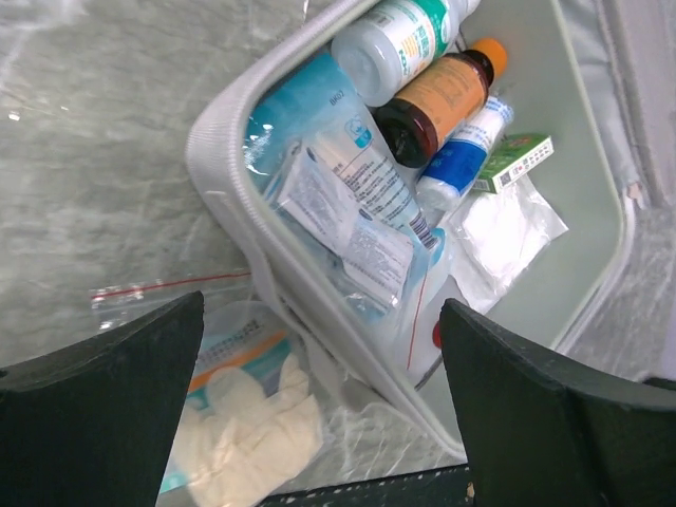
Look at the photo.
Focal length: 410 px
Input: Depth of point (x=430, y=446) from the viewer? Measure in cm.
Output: Approximately 35.0 centimeters.
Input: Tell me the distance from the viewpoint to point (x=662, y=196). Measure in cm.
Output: It's 50.0 centimeters away.
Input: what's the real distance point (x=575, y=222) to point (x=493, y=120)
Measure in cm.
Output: Somewhere around 12.2 centimeters.
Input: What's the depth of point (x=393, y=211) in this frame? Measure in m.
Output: I'd say 0.256 meters.
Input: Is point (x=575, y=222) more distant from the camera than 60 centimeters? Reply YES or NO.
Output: NO
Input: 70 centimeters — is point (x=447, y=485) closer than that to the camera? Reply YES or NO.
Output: YES
